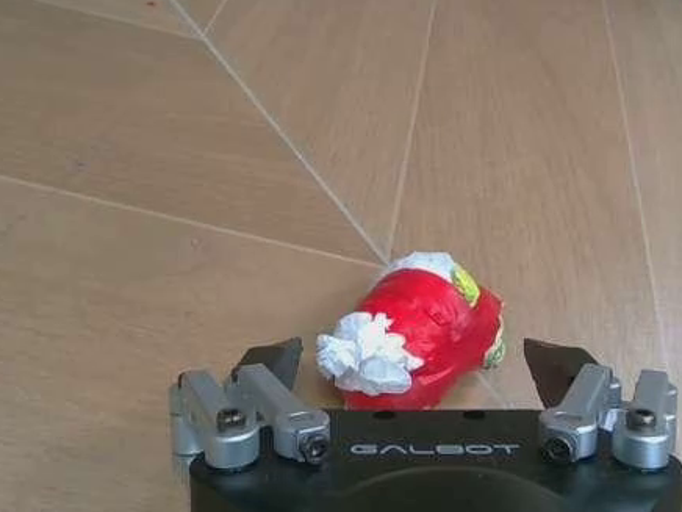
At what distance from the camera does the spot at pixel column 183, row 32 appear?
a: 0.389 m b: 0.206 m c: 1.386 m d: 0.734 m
a
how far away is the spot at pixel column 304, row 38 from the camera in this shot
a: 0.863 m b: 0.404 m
b
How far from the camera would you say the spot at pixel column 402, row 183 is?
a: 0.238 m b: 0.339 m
b
